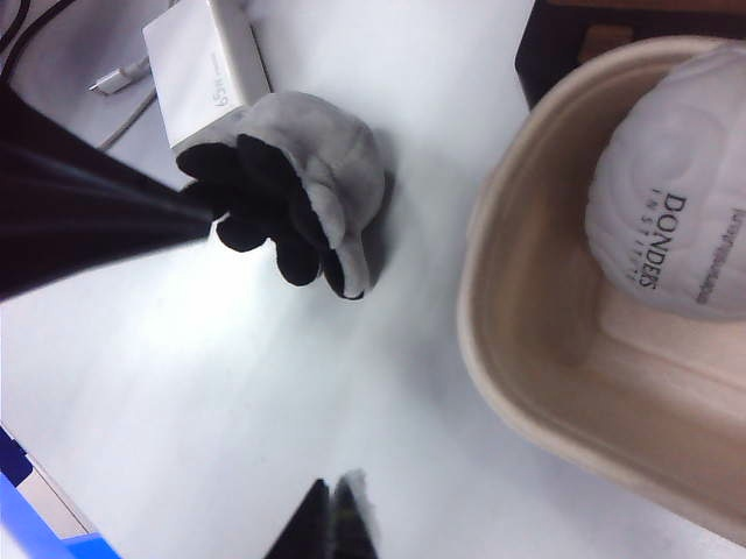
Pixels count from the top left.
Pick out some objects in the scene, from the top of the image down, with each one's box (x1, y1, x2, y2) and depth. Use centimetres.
white power adapter: [143, 0, 269, 154]; 23.3 cm
beige container: [459, 37, 746, 544]; 17.0 cm
white brain-shaped ball: [585, 43, 746, 320]; 12.6 cm
white USB cable: [89, 57, 150, 95]; 29.1 cm
gray plush toy: [177, 92, 385, 299]; 16.7 cm

